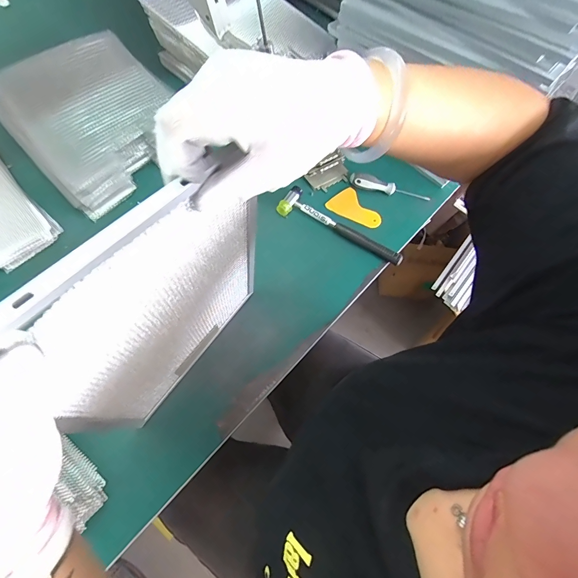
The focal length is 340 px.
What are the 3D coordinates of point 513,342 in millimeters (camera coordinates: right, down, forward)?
(166, 40, 248)

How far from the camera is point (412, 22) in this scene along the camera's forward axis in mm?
498

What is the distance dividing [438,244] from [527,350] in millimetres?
1088

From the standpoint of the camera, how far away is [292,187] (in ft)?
2.104

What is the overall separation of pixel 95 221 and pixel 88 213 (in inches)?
0.66

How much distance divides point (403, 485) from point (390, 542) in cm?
3.5

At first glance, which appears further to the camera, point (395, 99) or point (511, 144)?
point (511, 144)

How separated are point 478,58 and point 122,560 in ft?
4.404

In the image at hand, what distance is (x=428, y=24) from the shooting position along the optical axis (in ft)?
1.595

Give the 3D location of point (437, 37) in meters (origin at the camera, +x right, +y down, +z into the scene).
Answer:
(0.219, -0.369, 0.493)

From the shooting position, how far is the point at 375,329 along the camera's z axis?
1318 mm

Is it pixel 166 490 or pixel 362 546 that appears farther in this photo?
pixel 166 490

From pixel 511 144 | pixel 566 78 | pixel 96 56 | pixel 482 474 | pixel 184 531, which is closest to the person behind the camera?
pixel 482 474

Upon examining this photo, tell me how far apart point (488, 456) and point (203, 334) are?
353mm

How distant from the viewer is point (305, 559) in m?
0.241

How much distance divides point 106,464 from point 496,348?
48.2 cm

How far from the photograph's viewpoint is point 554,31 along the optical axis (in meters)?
0.415

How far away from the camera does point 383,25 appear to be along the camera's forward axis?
0.529m

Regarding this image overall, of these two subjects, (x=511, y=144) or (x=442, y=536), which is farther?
(x=511, y=144)

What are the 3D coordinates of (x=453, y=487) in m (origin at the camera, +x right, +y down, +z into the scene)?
(0.109, 0.131, 0.222)

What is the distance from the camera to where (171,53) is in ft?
2.517

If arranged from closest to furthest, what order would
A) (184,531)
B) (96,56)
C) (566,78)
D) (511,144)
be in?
(511,144), (184,531), (96,56), (566,78)

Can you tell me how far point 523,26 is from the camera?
42.7 centimetres
